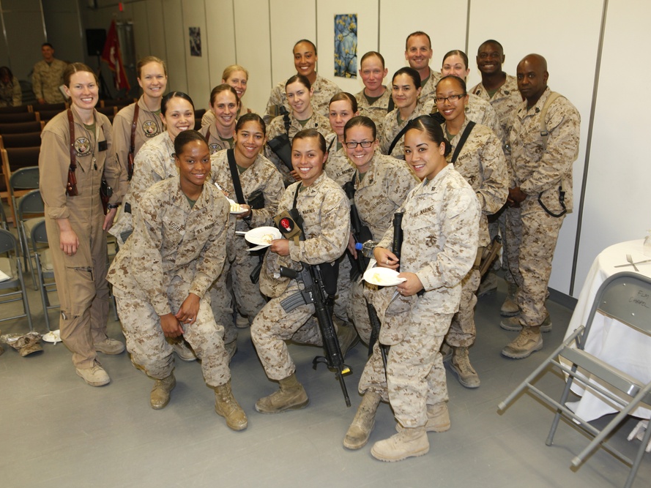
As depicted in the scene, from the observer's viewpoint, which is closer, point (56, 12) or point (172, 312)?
point (172, 312)

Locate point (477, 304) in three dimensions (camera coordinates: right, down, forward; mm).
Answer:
(1286, 516, 4624)

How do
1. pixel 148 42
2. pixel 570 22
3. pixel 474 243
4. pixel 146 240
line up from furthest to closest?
pixel 148 42 > pixel 570 22 > pixel 146 240 > pixel 474 243

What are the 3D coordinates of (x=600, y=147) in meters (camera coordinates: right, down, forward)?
(2.07, -0.73, 4.08)

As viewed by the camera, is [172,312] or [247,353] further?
[247,353]

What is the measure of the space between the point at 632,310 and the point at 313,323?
1.85 m

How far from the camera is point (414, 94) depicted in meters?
3.77

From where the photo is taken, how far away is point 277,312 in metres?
3.09

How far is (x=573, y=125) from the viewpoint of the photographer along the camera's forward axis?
3633mm

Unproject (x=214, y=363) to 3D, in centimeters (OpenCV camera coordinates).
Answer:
(-62, 67, 307)

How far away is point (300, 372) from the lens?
3649 millimetres

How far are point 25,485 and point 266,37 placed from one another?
7307 millimetres

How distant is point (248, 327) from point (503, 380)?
6.33 feet

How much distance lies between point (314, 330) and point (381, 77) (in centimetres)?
213

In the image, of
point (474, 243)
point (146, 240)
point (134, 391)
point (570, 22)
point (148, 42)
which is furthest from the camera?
point (148, 42)

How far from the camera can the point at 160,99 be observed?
386 centimetres

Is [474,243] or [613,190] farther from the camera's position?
[613,190]

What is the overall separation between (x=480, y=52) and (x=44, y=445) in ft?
13.3

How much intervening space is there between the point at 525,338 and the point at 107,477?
9.03 feet

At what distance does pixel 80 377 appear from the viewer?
3.61 meters

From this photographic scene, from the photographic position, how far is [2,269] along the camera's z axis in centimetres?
415

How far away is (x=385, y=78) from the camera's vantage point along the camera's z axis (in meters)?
6.29

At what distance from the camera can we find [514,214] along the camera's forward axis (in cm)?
417
